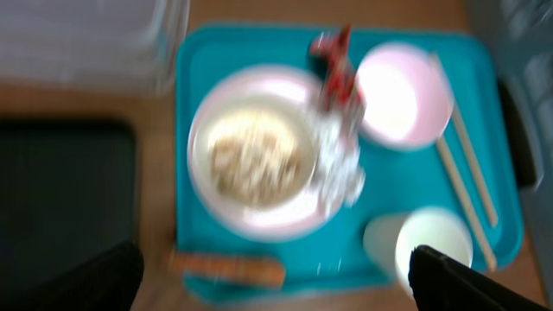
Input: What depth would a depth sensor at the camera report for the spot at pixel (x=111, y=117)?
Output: 0.302 metres
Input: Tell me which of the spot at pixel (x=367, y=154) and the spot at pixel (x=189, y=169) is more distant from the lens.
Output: The spot at pixel (x=367, y=154)
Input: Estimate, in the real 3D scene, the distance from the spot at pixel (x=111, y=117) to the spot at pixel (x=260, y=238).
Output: 0.208 metres
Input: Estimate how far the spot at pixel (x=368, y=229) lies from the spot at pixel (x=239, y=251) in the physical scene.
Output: 0.146 metres
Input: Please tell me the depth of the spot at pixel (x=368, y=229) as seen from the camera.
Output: 0.318 metres
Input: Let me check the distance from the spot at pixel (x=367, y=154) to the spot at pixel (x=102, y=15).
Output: 0.351 metres
